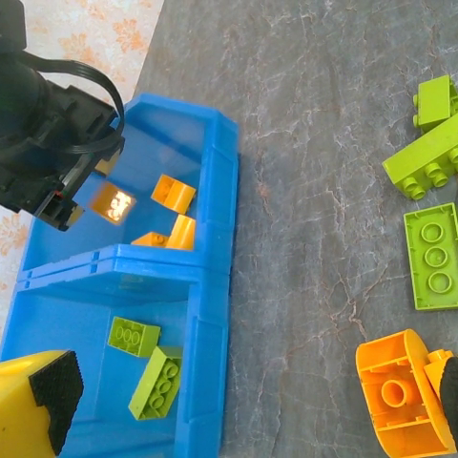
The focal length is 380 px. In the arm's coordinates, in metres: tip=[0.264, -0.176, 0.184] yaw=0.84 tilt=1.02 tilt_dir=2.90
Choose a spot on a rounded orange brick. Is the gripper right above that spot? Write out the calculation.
Rounded orange brick: at (400, 391)
Spot straight below the gripper: (426, 377)
Offset right in the image ≈ -0.016 m
Offset up in the image ≈ -0.006 m
Image right, in the arm's axes = (cos(yaw), sin(yaw)) = (cos(0.84), sin(0.84)) = (0.667, 0.745)
Image up, in the arm's axes = (-sin(yaw), cos(yaw)) = (-0.745, 0.667)
Move = offset right · image right + offset up · image up = -0.016 · (0.667, 0.745) + (-0.006) · (-0.745, 0.667) = (-0.006, -0.016) m
New position = tip + move = (0.264, -0.176) + (-0.006, -0.016) = (0.258, -0.192) m
Distance to move = √((-0.006)² + (-0.016)²) = 0.017 m
Lined up (within 0.02 m)? 0.017 < 0.02, so yes
